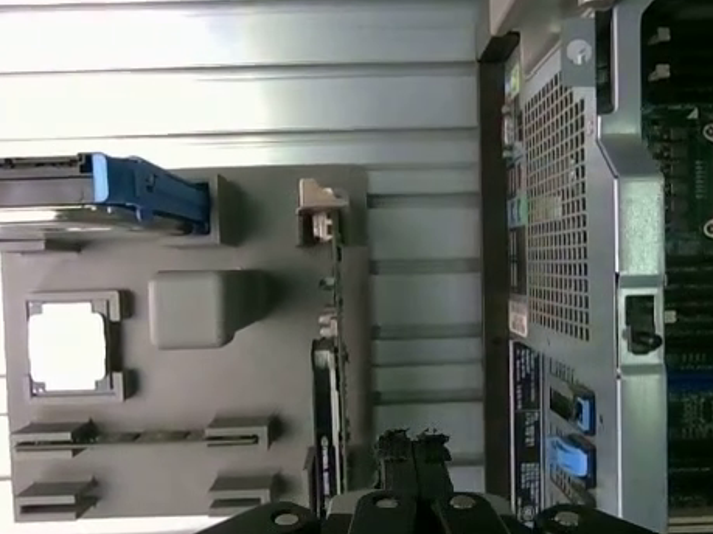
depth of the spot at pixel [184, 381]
approximately 36.6 centimetres
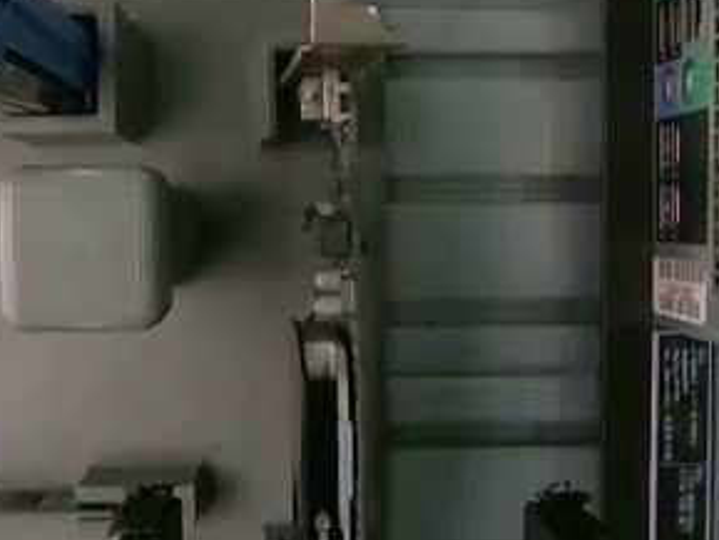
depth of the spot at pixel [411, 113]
approximately 31.5 centimetres
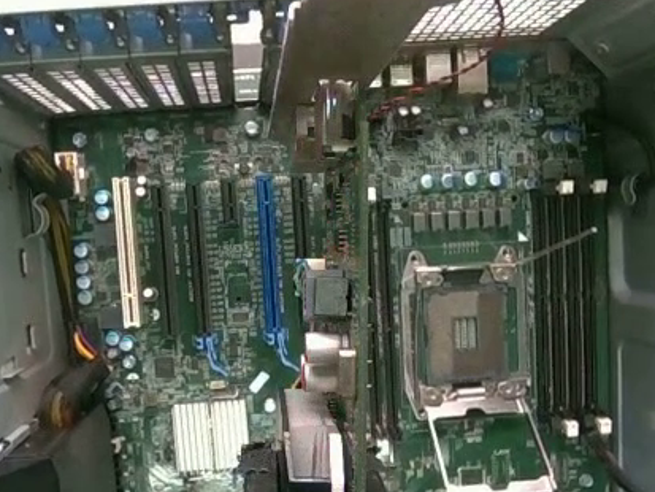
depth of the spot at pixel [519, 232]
approximately 38.9 centimetres
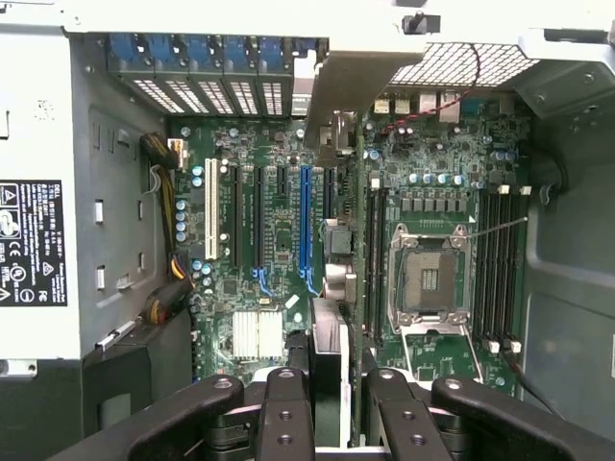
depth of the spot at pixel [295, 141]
approximately 33.5 centimetres
